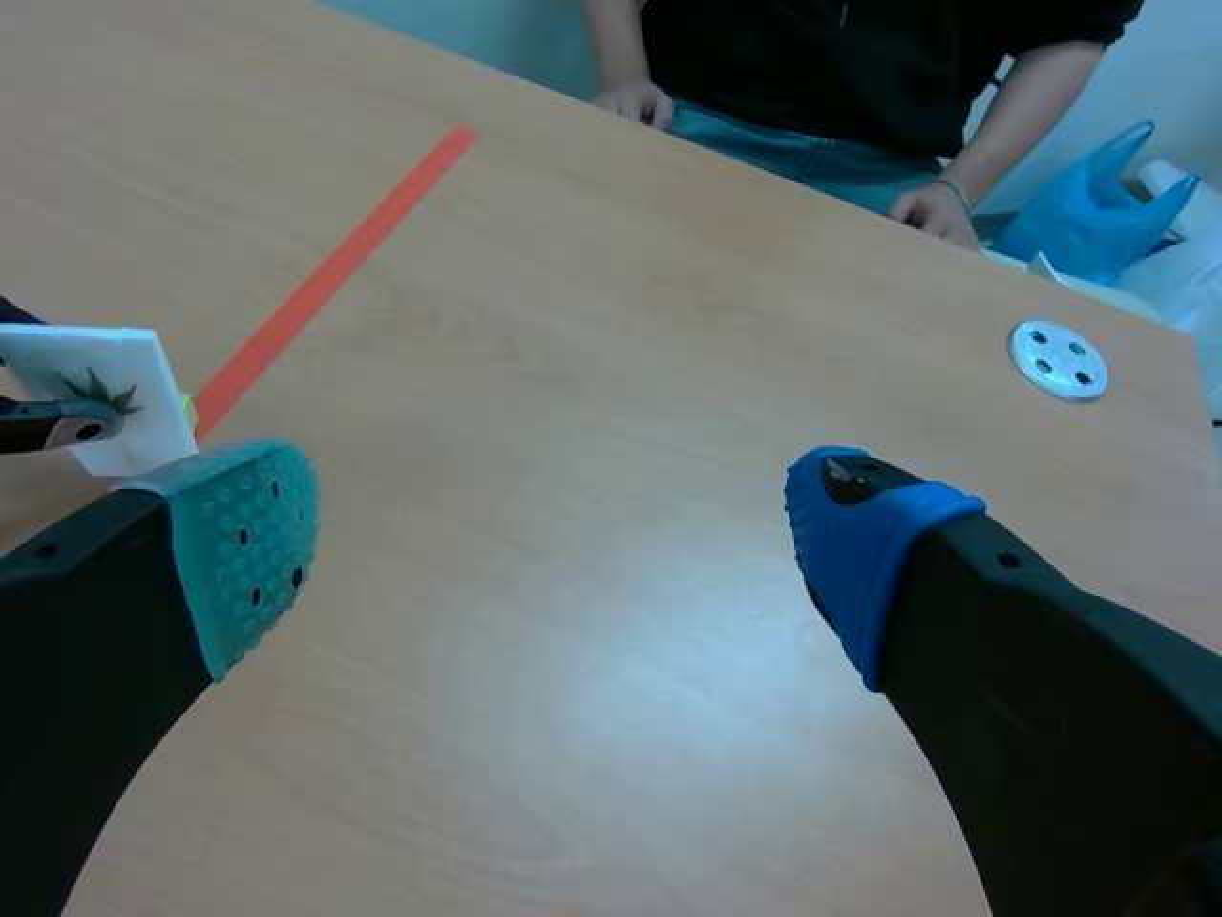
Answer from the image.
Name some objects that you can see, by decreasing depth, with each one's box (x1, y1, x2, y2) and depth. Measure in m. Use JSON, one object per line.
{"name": "blue plastic bag", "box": [991, 122, 1199, 285], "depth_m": 1.590}
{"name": "white round disc", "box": [1008, 321, 1107, 401], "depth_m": 0.546}
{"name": "red tape strip", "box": [195, 128, 475, 441], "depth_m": 0.435}

